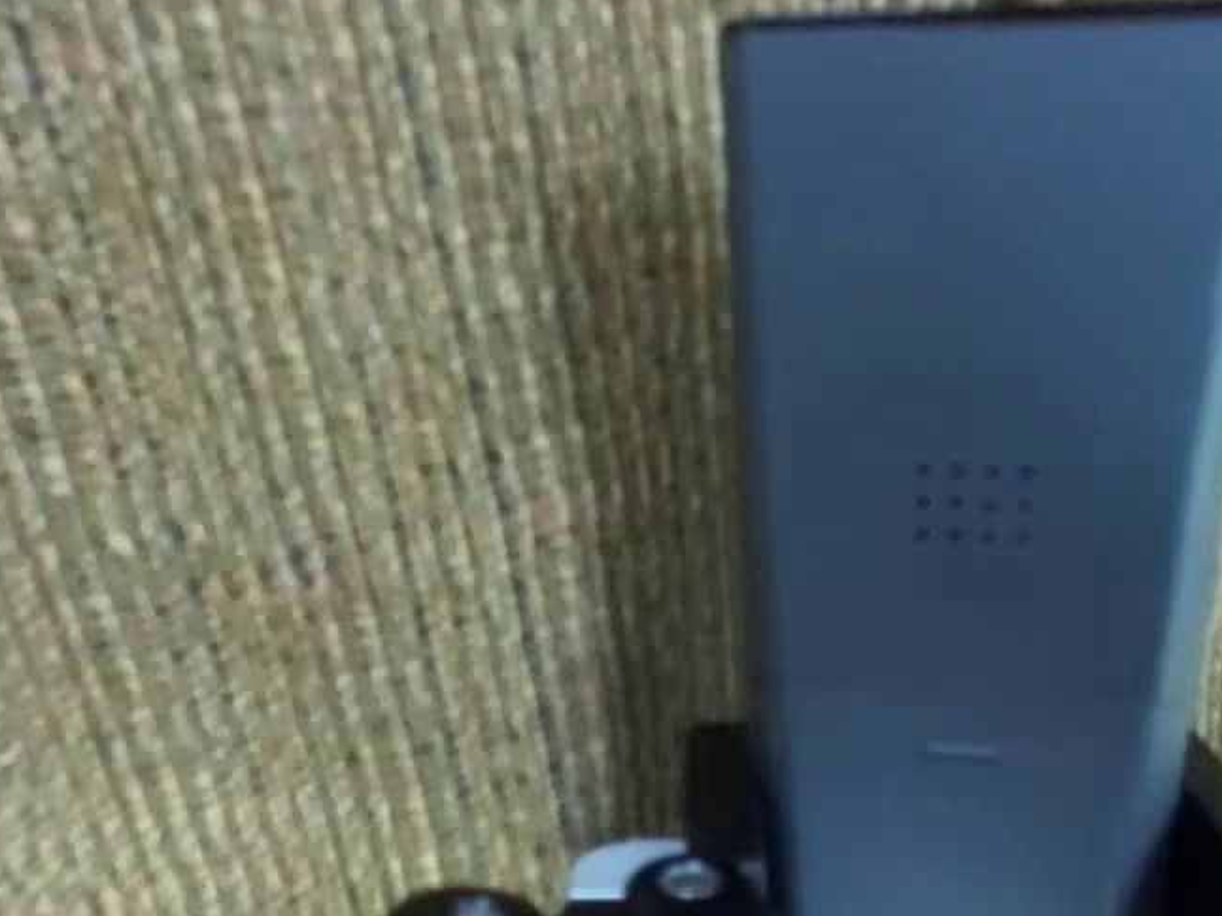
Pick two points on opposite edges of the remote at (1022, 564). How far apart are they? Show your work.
True span ~ 4.1 cm
Endpoints: (749, 573), (1216, 558)
Apparent span = sqrt((1216 - 749)**2 + (573 - 558)**2) = 467 px
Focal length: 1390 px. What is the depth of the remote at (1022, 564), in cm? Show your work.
Distance = focal length * true span / apparent span = 1390 * 4.1 / 467 = 12.2 cm
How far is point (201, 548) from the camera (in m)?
0.14
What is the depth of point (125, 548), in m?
0.14
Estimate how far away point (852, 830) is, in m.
0.14
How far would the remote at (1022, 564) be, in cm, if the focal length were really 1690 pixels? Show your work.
Distance = focal length * true span / apparent span = 1690 * 4.1 / 467 = 14.8 cm
